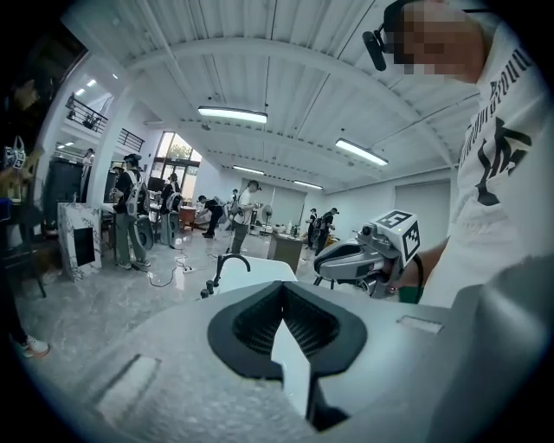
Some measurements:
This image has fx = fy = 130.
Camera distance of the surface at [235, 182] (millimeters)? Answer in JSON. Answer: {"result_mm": 4713}
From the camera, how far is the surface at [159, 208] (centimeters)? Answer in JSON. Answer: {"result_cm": 222.0}
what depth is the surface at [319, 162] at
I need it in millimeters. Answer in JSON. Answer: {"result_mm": 3600}
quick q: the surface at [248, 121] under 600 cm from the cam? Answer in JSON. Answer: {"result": true}
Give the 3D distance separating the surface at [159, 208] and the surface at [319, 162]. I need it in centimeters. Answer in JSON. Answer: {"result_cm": 426.0}
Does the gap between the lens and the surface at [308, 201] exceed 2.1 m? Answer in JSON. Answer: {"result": true}
